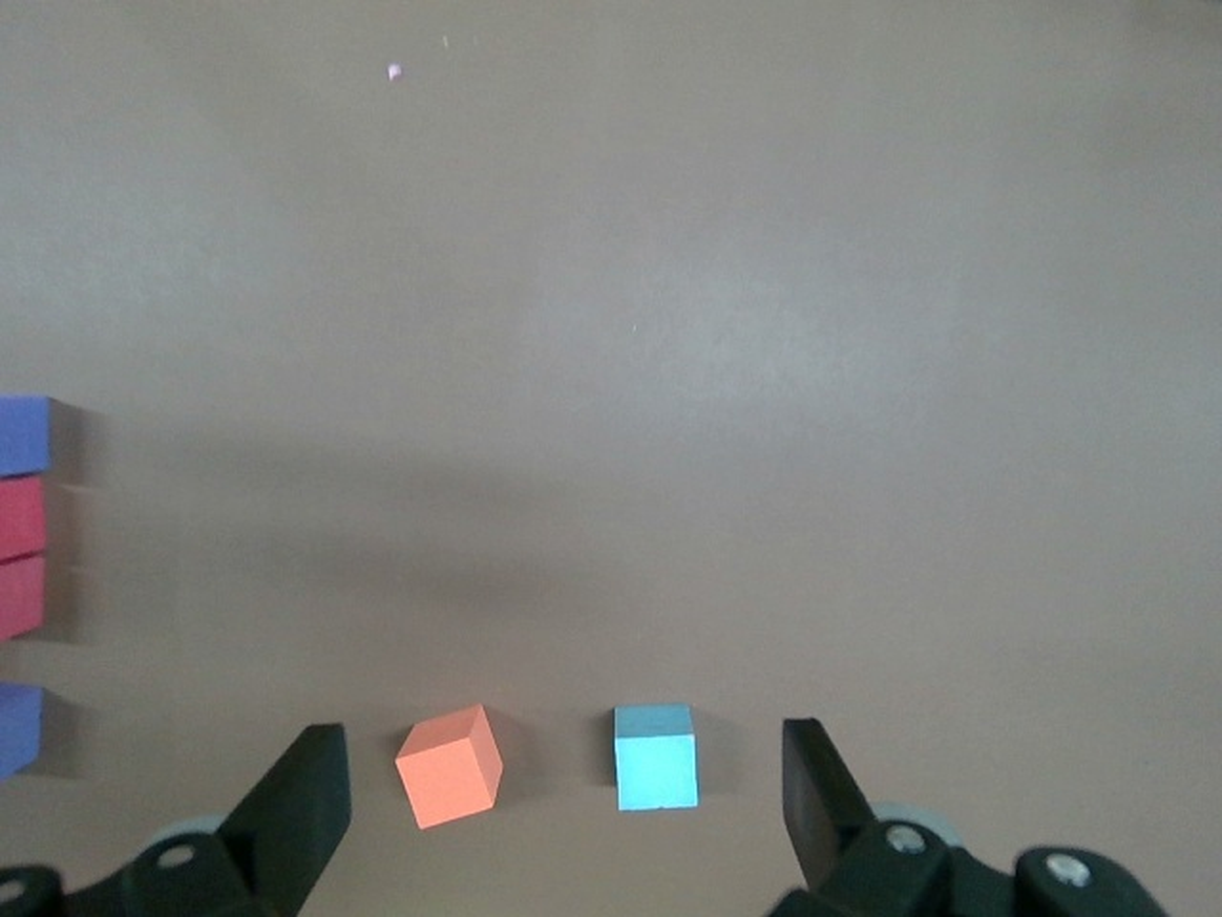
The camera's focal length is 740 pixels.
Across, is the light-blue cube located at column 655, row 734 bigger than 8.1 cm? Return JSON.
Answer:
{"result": false}
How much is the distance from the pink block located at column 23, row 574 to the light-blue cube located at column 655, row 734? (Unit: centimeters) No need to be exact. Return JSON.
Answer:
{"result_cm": 52}
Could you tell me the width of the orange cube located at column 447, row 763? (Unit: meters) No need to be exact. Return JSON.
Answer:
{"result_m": 0.07}
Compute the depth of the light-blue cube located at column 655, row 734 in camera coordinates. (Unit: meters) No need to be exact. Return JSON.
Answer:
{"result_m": 0.57}
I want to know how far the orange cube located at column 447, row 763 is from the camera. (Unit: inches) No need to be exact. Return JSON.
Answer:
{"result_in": 22}
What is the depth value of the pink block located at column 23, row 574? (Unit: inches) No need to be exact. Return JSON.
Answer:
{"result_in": 23}
